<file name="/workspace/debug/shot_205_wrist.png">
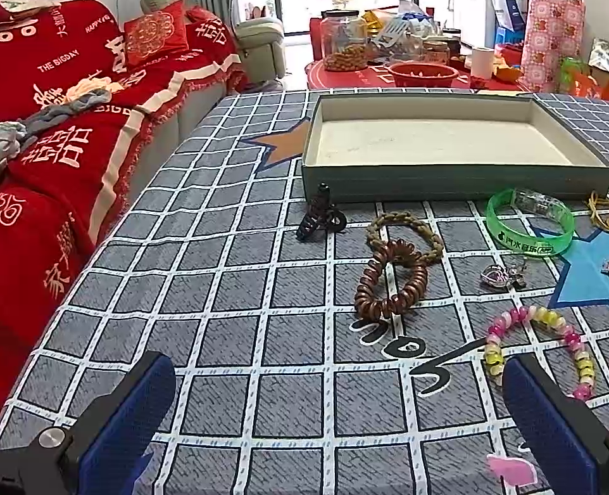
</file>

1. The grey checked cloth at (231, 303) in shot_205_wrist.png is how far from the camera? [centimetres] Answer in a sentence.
The grey checked cloth at (231, 303) in shot_205_wrist.png sits about 24.5 centimeters away.
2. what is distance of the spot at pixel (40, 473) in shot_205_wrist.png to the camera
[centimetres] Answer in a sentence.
I'd say 5.3 centimeters.
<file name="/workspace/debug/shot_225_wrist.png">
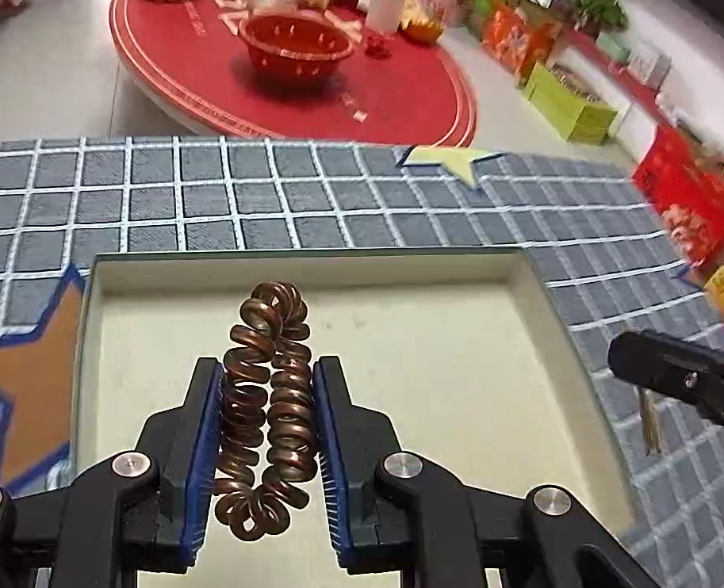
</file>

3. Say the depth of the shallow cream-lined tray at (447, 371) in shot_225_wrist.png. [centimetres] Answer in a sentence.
The shallow cream-lined tray at (447, 371) in shot_225_wrist.png sits about 30.1 centimeters away.
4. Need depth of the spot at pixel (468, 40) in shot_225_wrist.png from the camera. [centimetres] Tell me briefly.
Around 223.5 centimeters.
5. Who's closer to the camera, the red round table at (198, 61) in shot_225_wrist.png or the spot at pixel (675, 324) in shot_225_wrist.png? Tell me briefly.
Going with the spot at pixel (675, 324) in shot_225_wrist.png.
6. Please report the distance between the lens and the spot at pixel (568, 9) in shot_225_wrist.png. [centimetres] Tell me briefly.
Estimated at 201.5 centimeters.
